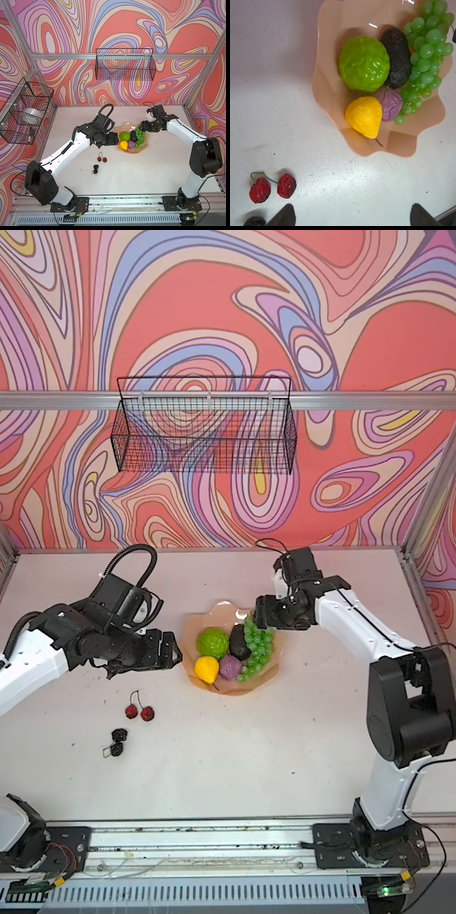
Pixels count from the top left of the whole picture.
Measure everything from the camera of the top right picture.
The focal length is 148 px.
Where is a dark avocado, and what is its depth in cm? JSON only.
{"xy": [396, 57], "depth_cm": 23.3}
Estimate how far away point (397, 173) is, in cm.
32.9
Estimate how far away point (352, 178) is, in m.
0.287
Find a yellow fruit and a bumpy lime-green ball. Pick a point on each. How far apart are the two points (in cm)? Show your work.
Yellow fruit: at (364, 116), depth ≈ 20.7 cm
Bumpy lime-green ball: at (363, 63), depth ≈ 20.0 cm
Difference across the image ≈ 6.6 cm
Depth difference = 20.7 - 20.0 = 0.7 cm
Straight-line distance = √(difference across the image² + depth difference²) = √(6.6² + 0.7²) = 6.6 cm
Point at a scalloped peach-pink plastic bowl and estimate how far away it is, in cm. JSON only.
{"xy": [402, 146], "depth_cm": 25.9}
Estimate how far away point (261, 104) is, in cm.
21.9
